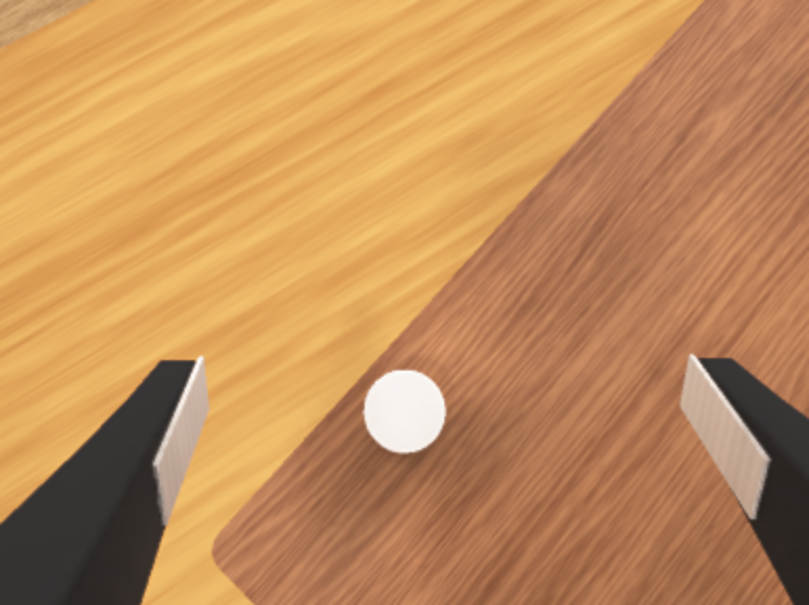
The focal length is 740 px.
Measured from the fingertips, the cylinder is 15.8 centimeters away.
The surface at <47, 258> lies to the gripper's left.
The surface at <554, 340> is positioned to the gripper's right.
The forward offset of the surface at <554, 340> from the gripper's fingertips along the gripper's pointing direction is 19.6 centimeters.
The Euclidean distance from the gripper fingertips to the surface at <244, 166> is 26.6 centimeters.
The surface at <47, 258> is at a depth of 34.8 centimeters.
